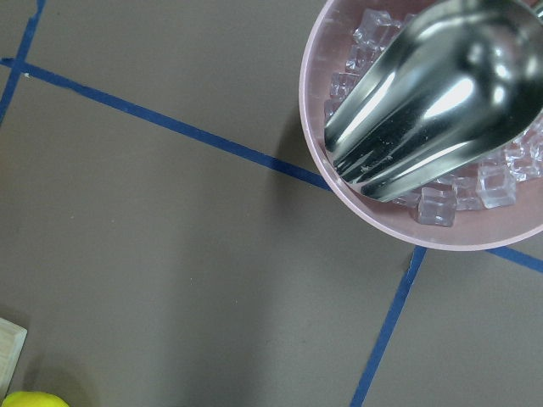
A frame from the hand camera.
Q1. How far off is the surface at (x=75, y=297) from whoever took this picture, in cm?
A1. ~36.9 cm

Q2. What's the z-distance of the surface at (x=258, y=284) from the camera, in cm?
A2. ~35.6 cm

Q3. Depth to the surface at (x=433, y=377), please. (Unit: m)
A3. ~0.347 m

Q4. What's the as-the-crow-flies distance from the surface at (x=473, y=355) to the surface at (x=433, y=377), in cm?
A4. ~4.0 cm

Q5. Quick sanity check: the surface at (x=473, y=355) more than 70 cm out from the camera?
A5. nope

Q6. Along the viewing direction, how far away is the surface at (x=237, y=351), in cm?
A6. ~35.9 cm

